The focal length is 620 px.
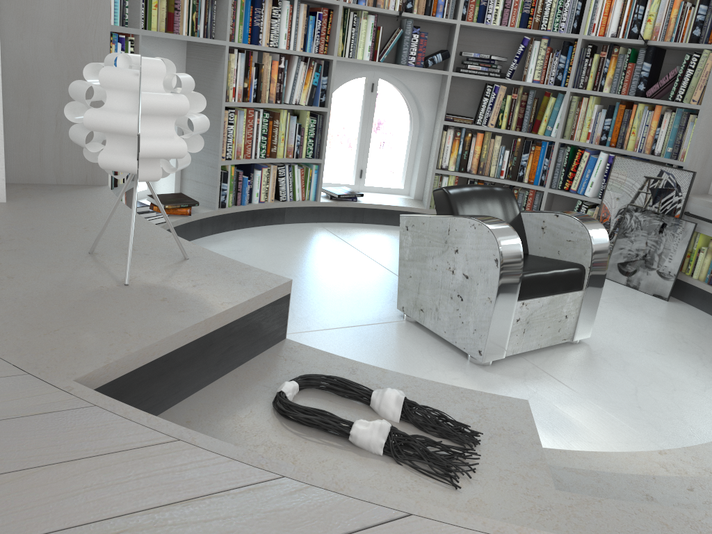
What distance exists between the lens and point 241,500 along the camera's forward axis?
82cm

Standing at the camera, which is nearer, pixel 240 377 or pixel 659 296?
pixel 240 377

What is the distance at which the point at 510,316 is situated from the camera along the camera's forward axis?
2814 mm

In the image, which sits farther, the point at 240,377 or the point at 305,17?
the point at 305,17

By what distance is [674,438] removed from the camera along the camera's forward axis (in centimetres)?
246

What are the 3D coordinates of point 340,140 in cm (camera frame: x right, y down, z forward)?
(-80, -553, 3164)

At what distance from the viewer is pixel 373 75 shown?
5.17 metres

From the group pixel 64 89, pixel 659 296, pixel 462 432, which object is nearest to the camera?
pixel 462 432

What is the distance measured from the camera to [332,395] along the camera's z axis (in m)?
1.44

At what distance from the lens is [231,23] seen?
13.1ft

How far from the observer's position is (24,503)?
0.77 meters

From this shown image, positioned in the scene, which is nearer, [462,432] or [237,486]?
[237,486]

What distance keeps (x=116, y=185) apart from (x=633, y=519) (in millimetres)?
2735

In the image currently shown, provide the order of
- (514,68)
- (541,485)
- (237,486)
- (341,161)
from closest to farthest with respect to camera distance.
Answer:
(237,486)
(541,485)
(514,68)
(341,161)

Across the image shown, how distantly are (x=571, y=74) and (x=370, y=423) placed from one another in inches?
159

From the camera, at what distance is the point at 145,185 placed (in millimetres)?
14851

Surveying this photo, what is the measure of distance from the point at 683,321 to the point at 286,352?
123 inches

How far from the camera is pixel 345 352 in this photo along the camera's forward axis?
281cm

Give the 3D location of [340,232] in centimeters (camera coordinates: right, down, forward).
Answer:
(-12, -12, 474)

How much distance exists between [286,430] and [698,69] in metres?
3.98

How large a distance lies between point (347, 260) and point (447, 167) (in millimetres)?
1442

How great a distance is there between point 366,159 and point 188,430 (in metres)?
4.56

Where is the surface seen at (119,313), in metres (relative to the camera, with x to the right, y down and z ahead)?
(-0.50, 0.14, 1.31)
